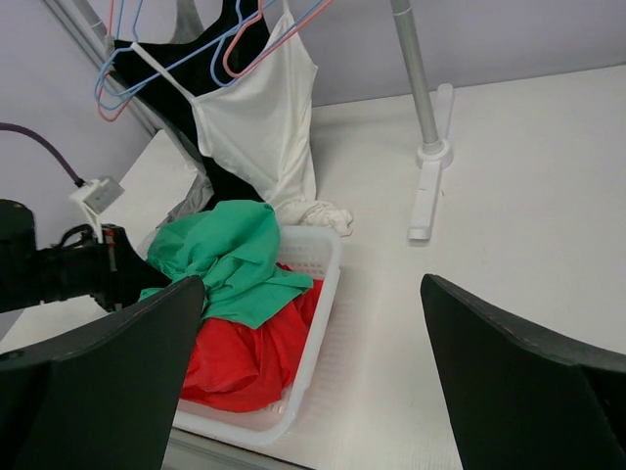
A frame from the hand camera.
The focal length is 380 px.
In terms of distance to the camera, which is greater: the point at [52, 382] or the point at [504, 359]? Return JSON.
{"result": "point at [504, 359]"}

Does the point at [363, 220] or the point at [30, 222] sit farther from the camera? Return JSON.
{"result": "point at [363, 220]"}

Please tell me whether the point at [246, 326] or the point at [300, 169] is farther from the camera. Return JSON.
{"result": "point at [300, 169]"}

Camera-to-point at [519, 85] range? Give it in centimeters. Return JSON.
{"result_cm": 70.4}

